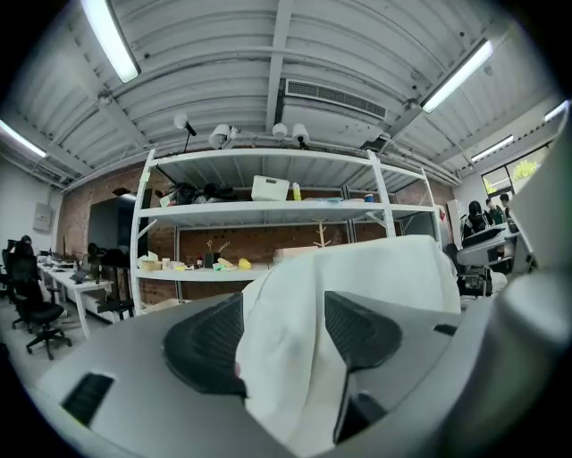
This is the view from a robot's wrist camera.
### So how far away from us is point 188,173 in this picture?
Maybe 1.008 metres.

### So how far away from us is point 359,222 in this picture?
Maybe 1.612 metres.

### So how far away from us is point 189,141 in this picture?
Maybe 1.346 metres.

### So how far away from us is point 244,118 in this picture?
Maybe 1.468 metres.

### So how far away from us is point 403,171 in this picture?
Maybe 1.123 metres.

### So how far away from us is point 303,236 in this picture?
Maybe 1.489 metres.

